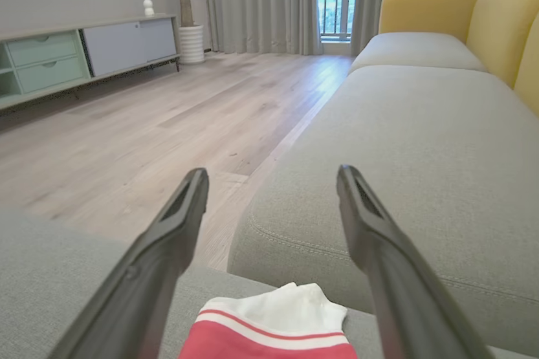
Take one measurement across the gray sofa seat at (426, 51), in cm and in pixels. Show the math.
Actual size ≈ 50.9 cm
Opposite edges: (361, 52), (469, 51)
Size in the image = sqrt((469 - 361)^2 + (52 - 51)^2) = 108 px
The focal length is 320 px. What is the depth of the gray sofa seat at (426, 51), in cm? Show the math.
Distance from the camera = focal length * actual size / size in the image = 320 * 50.9 / 108 = 150.8 cm
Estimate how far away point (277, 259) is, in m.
0.431
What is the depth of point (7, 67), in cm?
169.4
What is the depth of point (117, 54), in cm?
228.0
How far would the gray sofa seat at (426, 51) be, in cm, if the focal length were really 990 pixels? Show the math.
Distance from the camera = focal length * actual size / size in the image = 990 * 50.9 / 108 = 466.6 cm
